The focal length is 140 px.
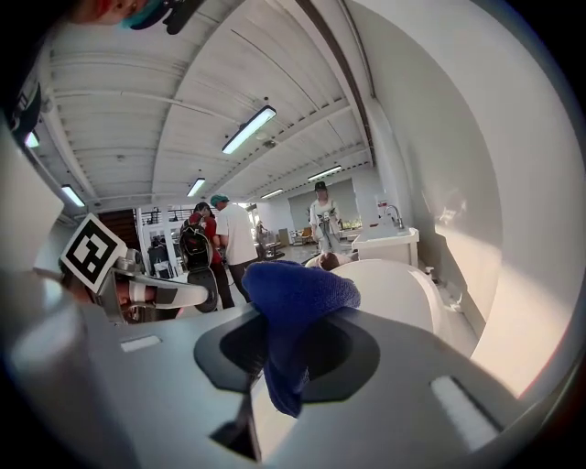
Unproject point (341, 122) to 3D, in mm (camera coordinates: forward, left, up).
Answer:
(2189, -959, 2166)

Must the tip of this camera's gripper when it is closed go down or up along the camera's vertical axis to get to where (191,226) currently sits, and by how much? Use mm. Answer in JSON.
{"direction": "up", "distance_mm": 117}

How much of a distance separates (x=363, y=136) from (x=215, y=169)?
3.521 metres

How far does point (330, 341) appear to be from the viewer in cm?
6.8

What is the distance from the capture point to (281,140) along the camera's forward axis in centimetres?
235.6

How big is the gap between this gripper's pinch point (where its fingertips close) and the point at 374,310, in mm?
870

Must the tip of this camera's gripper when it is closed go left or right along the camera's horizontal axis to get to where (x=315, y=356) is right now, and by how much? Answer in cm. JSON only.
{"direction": "right", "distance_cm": 2.2}

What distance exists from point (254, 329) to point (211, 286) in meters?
1.424

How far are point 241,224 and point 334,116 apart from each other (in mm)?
2252

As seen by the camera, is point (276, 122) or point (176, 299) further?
point (276, 122)

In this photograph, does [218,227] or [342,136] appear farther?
[342,136]

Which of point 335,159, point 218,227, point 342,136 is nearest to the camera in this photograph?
point 218,227

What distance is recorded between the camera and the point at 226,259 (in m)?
1.423

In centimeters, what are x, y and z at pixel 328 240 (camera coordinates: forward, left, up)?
(212.3, -55.5, -11.4)

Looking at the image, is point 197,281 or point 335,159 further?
point 335,159

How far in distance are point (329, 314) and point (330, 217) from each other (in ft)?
6.562

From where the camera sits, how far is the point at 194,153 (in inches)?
84.39

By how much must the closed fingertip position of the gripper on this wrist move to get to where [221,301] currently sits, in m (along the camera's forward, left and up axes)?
(1.214, 0.774, -0.696)

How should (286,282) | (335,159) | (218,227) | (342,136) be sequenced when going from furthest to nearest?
(335,159), (342,136), (218,227), (286,282)

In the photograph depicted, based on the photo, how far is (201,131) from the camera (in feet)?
5.511

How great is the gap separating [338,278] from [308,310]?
2.8cm

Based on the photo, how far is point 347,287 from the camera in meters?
0.087

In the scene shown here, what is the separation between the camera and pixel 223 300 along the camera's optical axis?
134.6cm

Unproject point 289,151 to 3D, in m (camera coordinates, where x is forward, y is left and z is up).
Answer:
(3.044, 0.072, 1.964)

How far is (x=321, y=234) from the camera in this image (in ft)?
6.970

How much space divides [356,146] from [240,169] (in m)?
3.073

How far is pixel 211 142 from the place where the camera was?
202.9 centimetres
